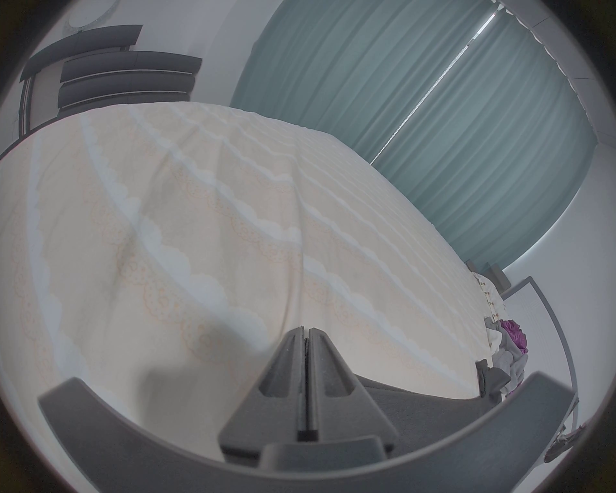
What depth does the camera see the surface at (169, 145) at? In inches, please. approx. 5.4 inches
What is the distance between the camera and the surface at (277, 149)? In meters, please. approx. 0.268 meters
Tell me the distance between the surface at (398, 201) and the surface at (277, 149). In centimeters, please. approx. 52.8 centimeters
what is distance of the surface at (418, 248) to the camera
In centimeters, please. approx. 35.2 centimeters
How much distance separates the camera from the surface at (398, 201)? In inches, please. approx. 23.6 inches
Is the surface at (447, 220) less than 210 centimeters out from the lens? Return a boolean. true
